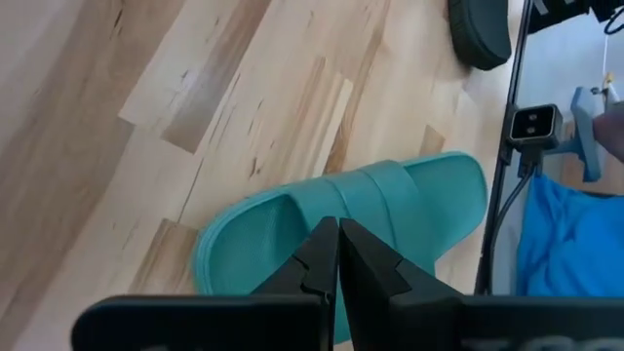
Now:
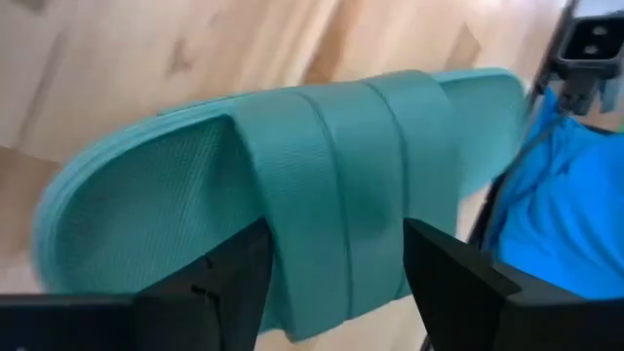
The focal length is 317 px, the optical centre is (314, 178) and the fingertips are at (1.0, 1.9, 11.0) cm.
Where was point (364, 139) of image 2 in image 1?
[364, 199]
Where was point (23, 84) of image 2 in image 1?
[184, 188]
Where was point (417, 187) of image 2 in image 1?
[402, 227]
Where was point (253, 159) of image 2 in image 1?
[303, 214]
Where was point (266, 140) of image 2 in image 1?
[309, 204]
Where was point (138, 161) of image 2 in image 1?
[244, 221]
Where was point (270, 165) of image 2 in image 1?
[312, 216]
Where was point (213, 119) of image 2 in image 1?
[278, 196]
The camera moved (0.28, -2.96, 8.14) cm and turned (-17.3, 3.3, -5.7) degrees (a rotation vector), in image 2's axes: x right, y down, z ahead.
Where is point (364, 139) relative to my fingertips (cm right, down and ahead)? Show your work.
Match in image 1: (364, 199)
Lens distortion: small
With the camera's turn undone = (364, 199) rotated by (17.3, -3.3, 5.7) degrees = (349, 106)
Shift in y = 106 - 139 = -33 px
Pixels from centre = 106 - 178 = -72 px
Depth = (focal length * move down - pixels from centre * move ahead) / shift = (317 * (-2.96) - (-72) * 8.14) / (-33) = (-938.32 - (-586.08)) / (-33) = -352.24 / (-33) = 10.7 cm
Right of the camera = (x - centre x) * depth / focal length = (364 - 314) * 10.7 / 317 = 1.7 cm
Down from the camera = (y - centre y) * depth / focal length = (139 - 178) * 10.7 / 317 = -1.3 cm
Offset = (right, down, depth) - fingertips = (1.7, -1.3, 10.7) - (1.0, 1.9, 11.0) = (0.7, -3.2, -0.3) cm
Would the fingertips close on that exact spot? no
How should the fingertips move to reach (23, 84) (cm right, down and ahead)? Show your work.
Match in image 1: (184, 188)
Lens distortion: small
With the camera's turn undone = (184, 188) rotated by (17.3, -3.3, 5.7) degrees = (160, 74)
Shift in x = 160 - 23 = 137 px
Pixels from centre = 160 - 314 = -154 px
Depth = (focal length * move right - pixels from centre * move ahead) / shift = (317 * 0.28 - (-154) * 8.14) / 137 = (88.76 - (-1253.56)) / 137 = 1342.32 / 137 = 9.8 cm
Right of the camera = (x - centre x) * depth / focal length = (23 - 314) * 9.8 / 317 = -9.0 cm
Down from the camera = (y - centre y) * depth / focal length = (84 - 178) * 9.8 / 317 = -2.9 cm
Offset = (right, down, depth) - fingertips = (-9.0, -2.9, 9.8) - (1.0, 1.9, 11.0) = (-10.0, -4.8, -1.2) cm
Would the fingertips close on that exact spot? no
